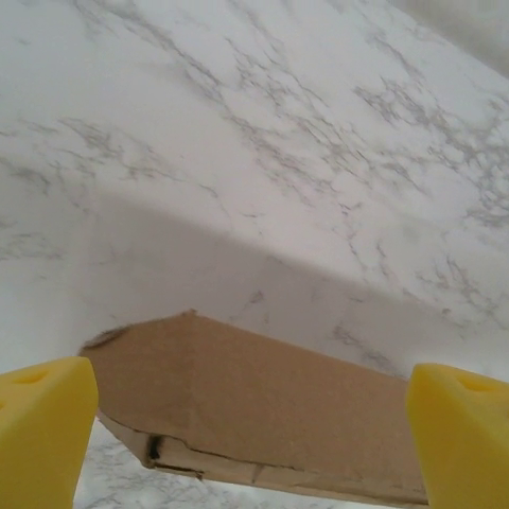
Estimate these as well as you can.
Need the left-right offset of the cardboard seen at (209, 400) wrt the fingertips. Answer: Left 0.5 inches
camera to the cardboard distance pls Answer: 5.2 inches
